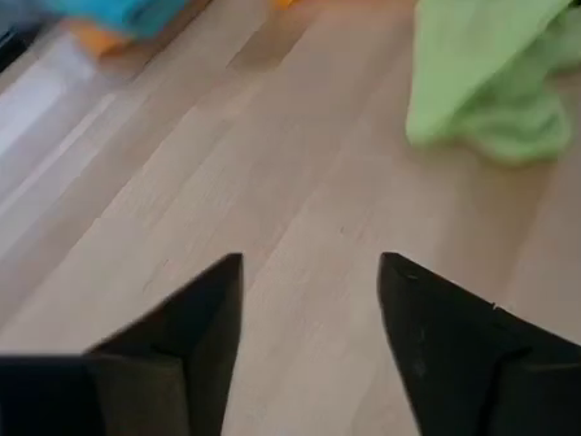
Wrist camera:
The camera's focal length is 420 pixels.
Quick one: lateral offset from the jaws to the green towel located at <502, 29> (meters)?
Roughly 0.138 meters right for the green towel located at <502, 29>.
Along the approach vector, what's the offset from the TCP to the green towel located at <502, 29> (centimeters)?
Roughly 19.5 centimeters ahead of the tips.
